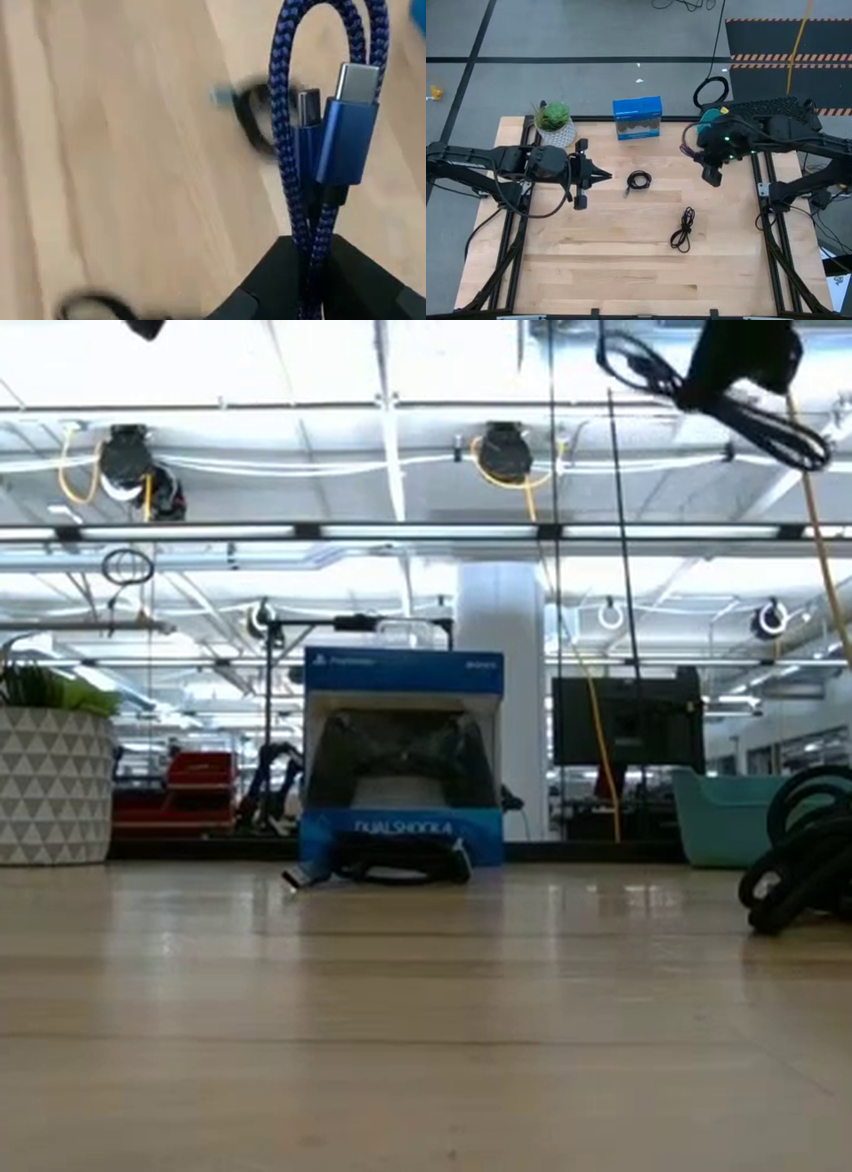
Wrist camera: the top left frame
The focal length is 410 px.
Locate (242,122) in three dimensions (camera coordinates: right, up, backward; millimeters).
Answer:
(31, 36, -407)

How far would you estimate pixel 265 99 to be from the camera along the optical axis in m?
0.42

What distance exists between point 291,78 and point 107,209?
233 millimetres

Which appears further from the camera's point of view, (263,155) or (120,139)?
(120,139)

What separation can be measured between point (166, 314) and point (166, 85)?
0.24 m

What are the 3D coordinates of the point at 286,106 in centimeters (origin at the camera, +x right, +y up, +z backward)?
(1.6, 1.1, -8.7)

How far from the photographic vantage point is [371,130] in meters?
0.08

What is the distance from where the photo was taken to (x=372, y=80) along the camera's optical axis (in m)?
0.08

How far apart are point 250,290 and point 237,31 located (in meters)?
0.42

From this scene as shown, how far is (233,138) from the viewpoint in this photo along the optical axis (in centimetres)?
42.0

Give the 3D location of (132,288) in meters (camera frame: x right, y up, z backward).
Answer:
(-0.074, -0.120, -0.386)

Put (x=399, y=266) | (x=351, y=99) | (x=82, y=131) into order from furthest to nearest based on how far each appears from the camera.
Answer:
1. (x=82, y=131)
2. (x=399, y=266)
3. (x=351, y=99)

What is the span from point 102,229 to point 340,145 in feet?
1.19

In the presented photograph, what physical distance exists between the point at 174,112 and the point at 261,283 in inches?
14.84

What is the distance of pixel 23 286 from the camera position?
40.6 cm

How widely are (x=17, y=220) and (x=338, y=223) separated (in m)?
0.32

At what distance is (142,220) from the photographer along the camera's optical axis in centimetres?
40.7

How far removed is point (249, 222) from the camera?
0.39 m

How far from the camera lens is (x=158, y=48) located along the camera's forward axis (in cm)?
47.2

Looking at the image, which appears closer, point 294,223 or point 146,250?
point 294,223

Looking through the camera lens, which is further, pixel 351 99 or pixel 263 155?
pixel 263 155

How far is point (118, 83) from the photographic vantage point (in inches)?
18.30

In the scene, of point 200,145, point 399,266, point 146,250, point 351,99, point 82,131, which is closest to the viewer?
point 351,99
